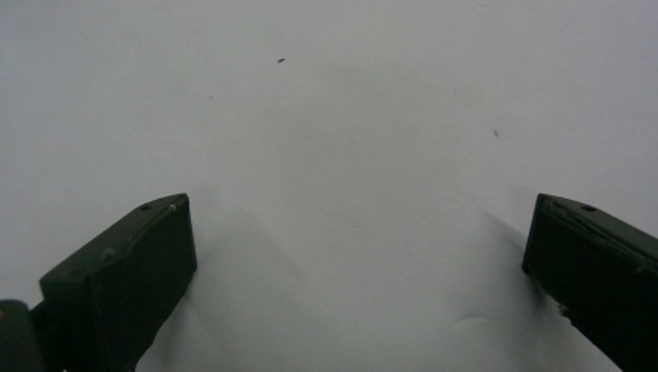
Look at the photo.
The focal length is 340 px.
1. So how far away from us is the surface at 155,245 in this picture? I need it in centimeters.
approx. 6.9cm
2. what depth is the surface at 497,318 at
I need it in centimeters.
approx. 8.9cm
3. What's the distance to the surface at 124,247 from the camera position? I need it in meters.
approx. 0.061m
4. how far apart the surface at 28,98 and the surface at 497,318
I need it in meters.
approx. 0.173m
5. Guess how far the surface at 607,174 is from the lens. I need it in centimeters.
approx. 10.8cm
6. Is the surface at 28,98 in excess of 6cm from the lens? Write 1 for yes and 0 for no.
1
